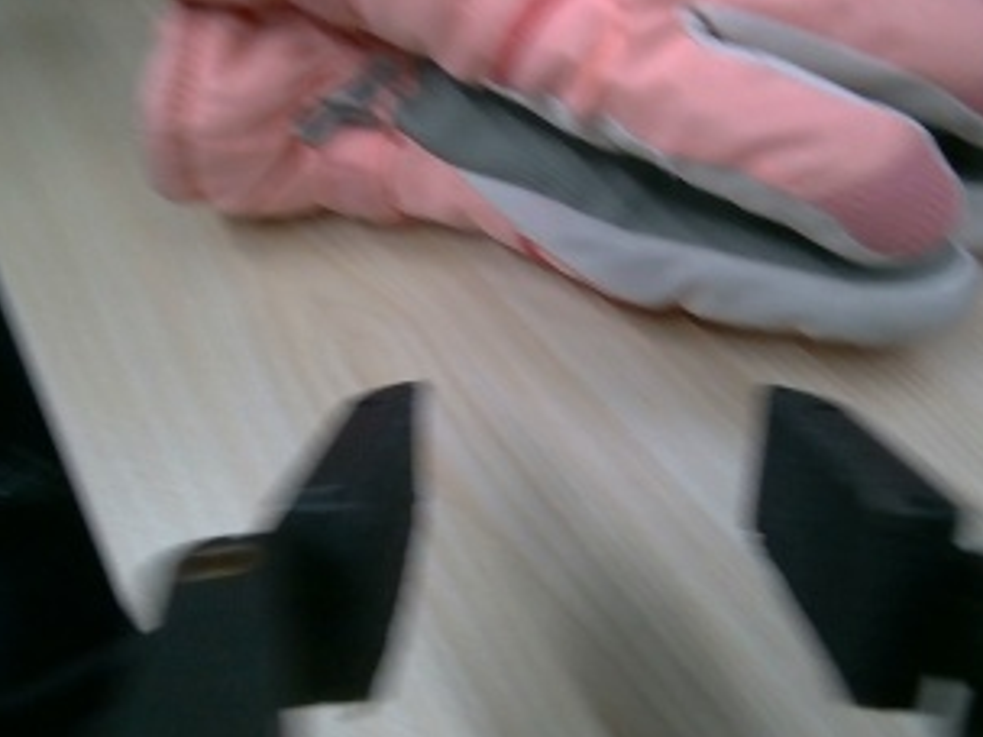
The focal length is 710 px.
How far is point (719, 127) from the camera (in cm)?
12.5
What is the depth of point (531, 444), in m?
0.152
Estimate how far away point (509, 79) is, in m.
0.140
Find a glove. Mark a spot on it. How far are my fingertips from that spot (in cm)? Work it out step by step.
Where the fingertips would meet: pixel (575, 422), depth ≈ 11.2 cm
Glove: pixel (305, 121), depth ≈ 16.3 cm
Ahead = object depth − fingertip depth = 16.3 − 11.2 = 5.1 cm
Right of the fingertips ≈ -5.8 cm
Down from the fingertips ≈ -6.7 cm
Total distance = √(ahead² + right² + down²) = √(5.1² + (-5.8)² + (-6.7)²) = 10.2 cm
